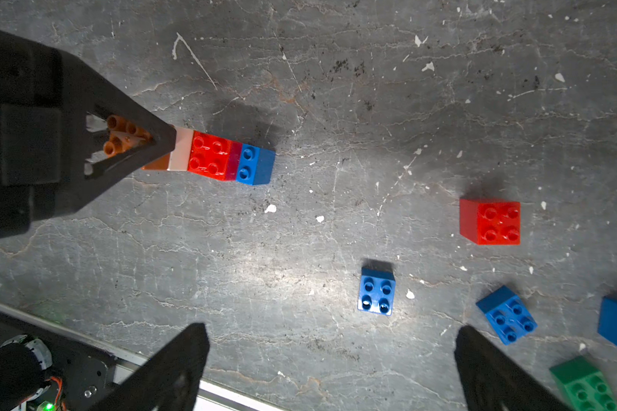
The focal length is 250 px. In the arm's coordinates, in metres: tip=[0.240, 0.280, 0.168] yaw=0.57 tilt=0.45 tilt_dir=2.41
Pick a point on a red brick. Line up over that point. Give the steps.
Red brick: at (489, 222)
Spot straight below the gripper: (356, 242)
Gap right in the image ≈ 0.106 m
Gap up in the image ≈ 0.027 m
Image right, in the arm's axes = (cos(yaw), sin(yaw)) = (cos(0.57), sin(0.57)) = (0.842, 0.540)
Image up, in the arm's axes = (-sin(yaw), cos(yaw)) = (-0.540, 0.842)
Move = gap right × image right + gap up × image up = 0.106 × (0.842, 0.540) + 0.027 × (-0.540, 0.842) = (0.075, 0.080) m
Target = tip + move = (0.240, 0.280) + (0.075, 0.080) = (0.315, 0.360) m
Distance to move = √(0.075² + 0.080²) = 0.110 m
Lined up already (within 0.02 m)? 0.110 ≥ 0.02, so no
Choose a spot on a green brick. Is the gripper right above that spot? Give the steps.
Green brick: at (586, 391)
Spot straight below the gripper: (356, 242)
Gap right in the image ≈ 0.198 m
Gap up in the image ≈ -0.109 m
Image right, in the arm's axes = (cos(yaw), sin(yaw)) = (cos(0.57), sin(0.57)) = (0.842, 0.540)
Image up, in the arm's axes = (-sin(yaw), cos(yaw)) = (-0.540, 0.842)
Move = gap right × image right + gap up × image up = 0.198 × (0.842, 0.540) + (-0.109) × (-0.540, 0.842) = (0.226, 0.015) m
Target = tip + move = (0.240, 0.280) + (0.226, 0.015) = (0.466, 0.295) m
Distance to move = √(0.226² + 0.015²) = 0.226 m
Lined up (within 0.02 m)? 0.226 ≥ 0.02, so no
